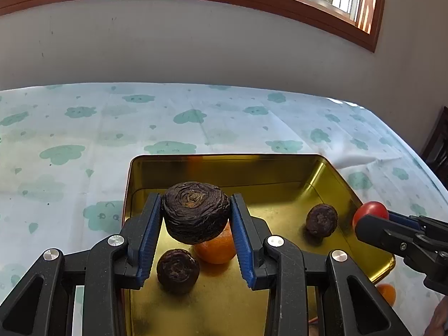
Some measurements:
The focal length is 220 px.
**Across, is the dark wrinkled fruit bigger than 80 mm? (Y/N)**
N.

**Is the gold-lined tin tray nearer to the camera than the cloud-printed cloth, or the other way round?**
The gold-lined tin tray.

**Report the depth value at the dark wrinkled fruit.**
107 mm.

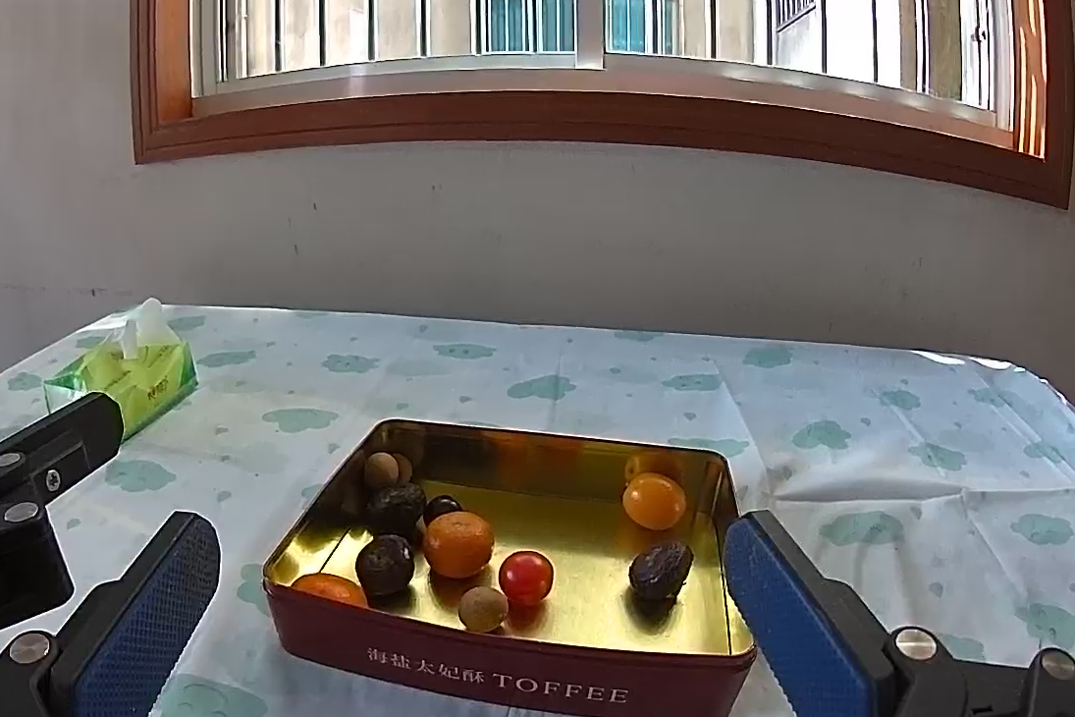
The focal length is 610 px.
**Is the bench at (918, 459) nearer to the camera than the orange mandarin, or the other way round?**
The orange mandarin.

**Report the depth value at the brown longan.**
288 mm.

